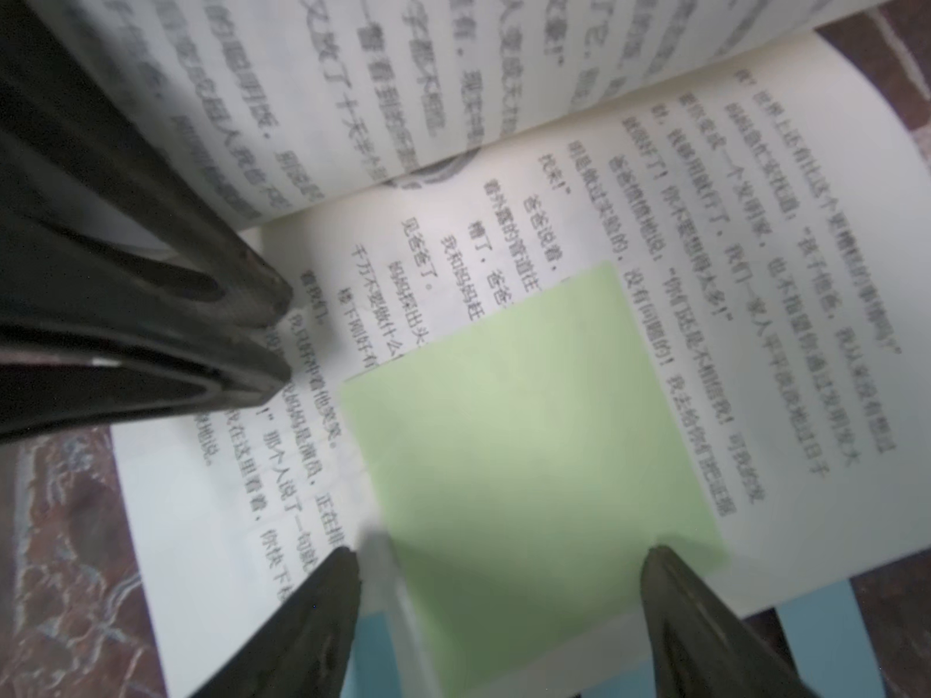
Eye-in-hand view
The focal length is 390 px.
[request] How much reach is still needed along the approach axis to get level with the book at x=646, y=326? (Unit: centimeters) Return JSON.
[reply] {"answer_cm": 3.3}
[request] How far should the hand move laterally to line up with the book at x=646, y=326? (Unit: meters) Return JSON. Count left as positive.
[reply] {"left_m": -0.038}
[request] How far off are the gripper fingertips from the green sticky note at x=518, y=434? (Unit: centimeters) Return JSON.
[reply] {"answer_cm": 3.0}
